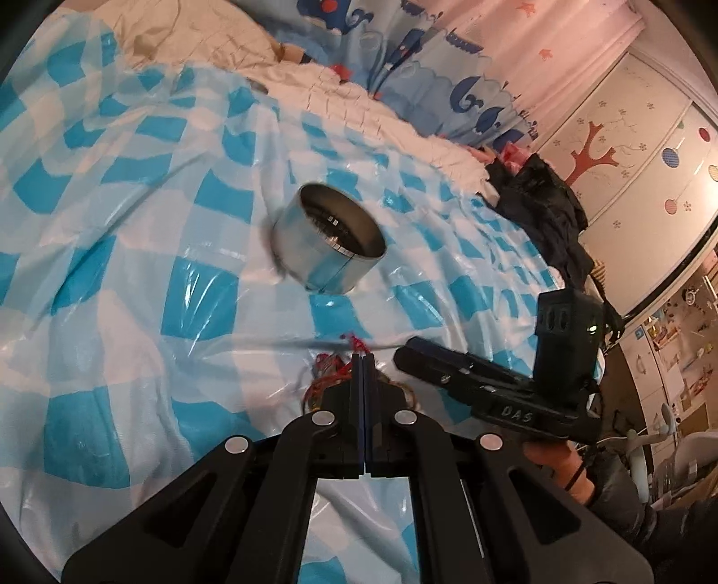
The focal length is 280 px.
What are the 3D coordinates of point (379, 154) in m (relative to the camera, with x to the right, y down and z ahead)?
(0.046, -0.274, 0.501)

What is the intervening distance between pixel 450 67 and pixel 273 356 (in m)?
1.156

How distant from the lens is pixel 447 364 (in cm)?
17.3

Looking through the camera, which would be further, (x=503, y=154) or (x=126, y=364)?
(x=503, y=154)

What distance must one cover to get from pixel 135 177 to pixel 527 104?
1663 millimetres

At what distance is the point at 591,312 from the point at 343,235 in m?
0.243

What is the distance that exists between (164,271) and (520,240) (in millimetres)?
933

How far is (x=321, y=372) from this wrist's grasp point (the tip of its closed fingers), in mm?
68

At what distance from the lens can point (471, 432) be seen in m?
0.219

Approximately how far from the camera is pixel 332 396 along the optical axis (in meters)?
0.094

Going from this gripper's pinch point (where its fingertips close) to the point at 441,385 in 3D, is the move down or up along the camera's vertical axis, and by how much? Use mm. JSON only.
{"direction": "down", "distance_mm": 27}

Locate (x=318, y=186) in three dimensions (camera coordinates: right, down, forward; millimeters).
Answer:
(-36, -102, 250)

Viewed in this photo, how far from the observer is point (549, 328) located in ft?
0.608

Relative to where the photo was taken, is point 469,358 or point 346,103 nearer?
point 469,358

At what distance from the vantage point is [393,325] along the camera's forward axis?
25.7cm

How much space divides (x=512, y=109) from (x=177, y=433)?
165.0 cm

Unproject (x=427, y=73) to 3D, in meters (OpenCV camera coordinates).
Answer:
(0.274, -0.848, 0.796)

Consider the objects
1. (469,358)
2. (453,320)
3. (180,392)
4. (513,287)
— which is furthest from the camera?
(513,287)

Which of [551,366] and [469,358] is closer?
[551,366]

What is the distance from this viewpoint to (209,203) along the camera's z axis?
8.06 inches

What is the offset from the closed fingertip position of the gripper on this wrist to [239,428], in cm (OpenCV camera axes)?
(-6.6, 4.3, 0.3)

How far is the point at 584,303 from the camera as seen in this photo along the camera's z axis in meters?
0.141

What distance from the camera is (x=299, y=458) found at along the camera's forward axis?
6.2 cm

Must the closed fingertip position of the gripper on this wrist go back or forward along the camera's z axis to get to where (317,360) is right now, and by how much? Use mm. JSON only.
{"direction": "forward", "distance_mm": 67}

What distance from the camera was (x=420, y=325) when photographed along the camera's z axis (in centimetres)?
27.5

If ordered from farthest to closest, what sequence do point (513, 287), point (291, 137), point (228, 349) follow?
point (513, 287), point (291, 137), point (228, 349)

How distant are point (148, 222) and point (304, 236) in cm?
12.6
